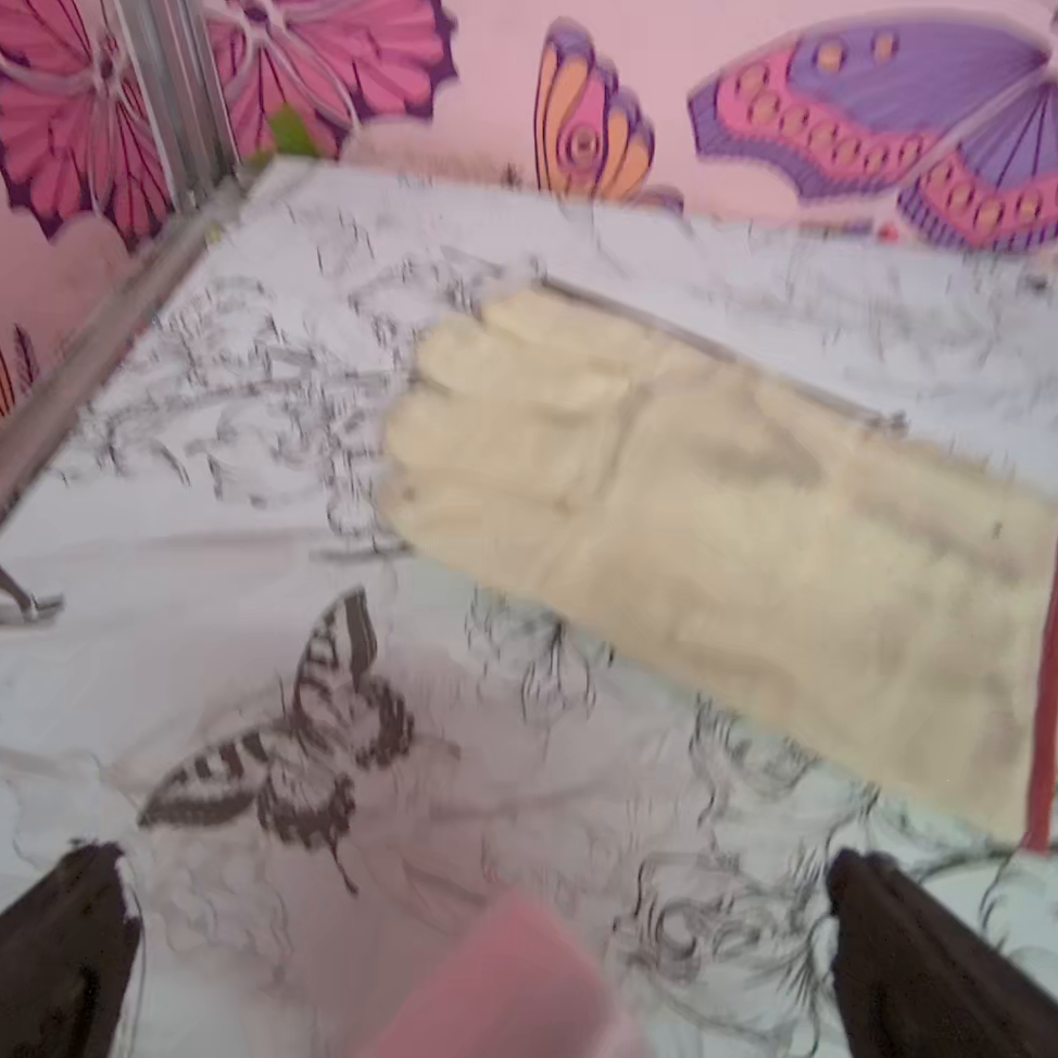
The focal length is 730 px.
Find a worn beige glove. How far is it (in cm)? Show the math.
Location: (825, 571)
Edge pixels: (403, 399), (1056, 680)
Span in pixels = √((1056 − 403)² + (680 − 399)²) = 711 px
True span ≈ 23.5 cm
Depth = focal length × true span / span in pixels = 730 × 23.5 / 711 = 24.1 cm
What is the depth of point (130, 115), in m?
0.422
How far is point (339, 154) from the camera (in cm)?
46.3
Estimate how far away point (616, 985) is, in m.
0.186
